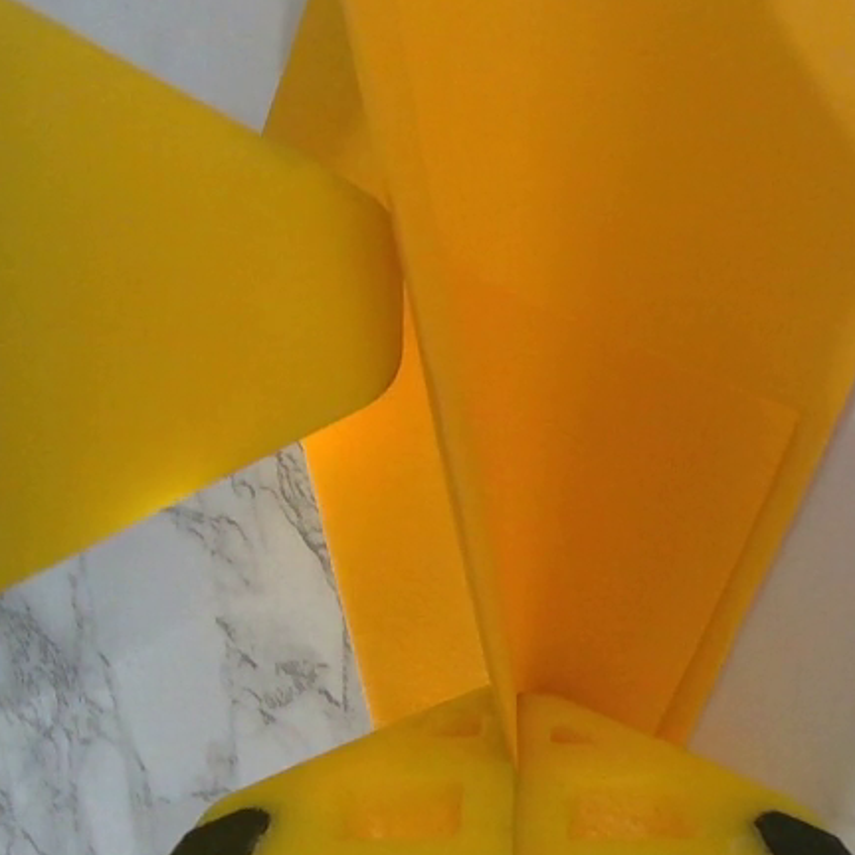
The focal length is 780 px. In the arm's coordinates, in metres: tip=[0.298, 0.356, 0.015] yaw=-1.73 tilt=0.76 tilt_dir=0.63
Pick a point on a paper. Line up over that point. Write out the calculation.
Paper: pixel (652, 347)
Spot straight below the gripper: (533, 725)
Error right in the picture ≈ 0.017 m
Error up in the picture ≈ 0.045 m
Picture right, in the arm's axes = (cos(yaw), sin(yaw)) = (cos(-1.73), sin(-1.73)) = (-0.159, -0.987)
Picture up, in the arm's axes = (-sin(yaw), cos(yaw)) = (0.987, -0.159)
Move = error right × picture right + error up × picture up = 0.017 × (-0.159, -0.987) + 0.045 × (0.987, -0.159) = (0.042, -0.024) m
New position = tip + move = (0.298, 0.356) + (0.042, -0.024) = (0.340, 0.332) m
Distance to move = √(0.042² + (-0.024)²) = 0.048 m
Lined up before moving (within 0.02 m)? 0.048 ≥ 0.02, so no
